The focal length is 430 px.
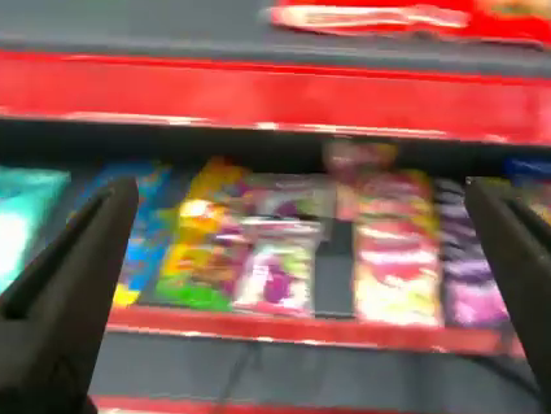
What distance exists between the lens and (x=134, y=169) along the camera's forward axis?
70.7 cm

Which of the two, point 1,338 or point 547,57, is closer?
point 1,338

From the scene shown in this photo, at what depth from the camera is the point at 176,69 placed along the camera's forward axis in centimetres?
25.9

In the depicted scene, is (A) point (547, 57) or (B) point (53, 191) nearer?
(A) point (547, 57)

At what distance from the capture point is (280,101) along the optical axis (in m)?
0.26

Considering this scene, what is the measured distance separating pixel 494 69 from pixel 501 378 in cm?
90.1

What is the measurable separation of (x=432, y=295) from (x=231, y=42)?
0.48 meters

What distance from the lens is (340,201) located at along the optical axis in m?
0.69

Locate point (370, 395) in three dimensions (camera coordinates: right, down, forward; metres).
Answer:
(0.200, 0.398, 0.902)

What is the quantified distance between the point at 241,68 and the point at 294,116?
0.04m

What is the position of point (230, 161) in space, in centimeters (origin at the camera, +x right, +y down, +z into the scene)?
(-7.7, -7.6, 73.1)

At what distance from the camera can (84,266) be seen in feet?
0.29

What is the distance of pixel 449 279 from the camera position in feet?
2.03

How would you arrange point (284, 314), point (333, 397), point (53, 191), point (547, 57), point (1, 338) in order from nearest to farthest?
point (1, 338) < point (547, 57) < point (284, 314) < point (53, 191) < point (333, 397)

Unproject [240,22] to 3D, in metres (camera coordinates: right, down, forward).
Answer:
(-0.022, -0.119, 0.277)

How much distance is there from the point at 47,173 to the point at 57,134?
0.220 feet

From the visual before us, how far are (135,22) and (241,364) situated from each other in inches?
30.92

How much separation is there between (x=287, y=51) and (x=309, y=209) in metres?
0.43

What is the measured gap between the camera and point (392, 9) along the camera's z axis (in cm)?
26.3

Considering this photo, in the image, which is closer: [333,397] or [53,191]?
[53,191]

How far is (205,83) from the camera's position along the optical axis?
262 mm

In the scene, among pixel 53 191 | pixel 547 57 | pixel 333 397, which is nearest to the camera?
pixel 547 57

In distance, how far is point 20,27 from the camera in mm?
268
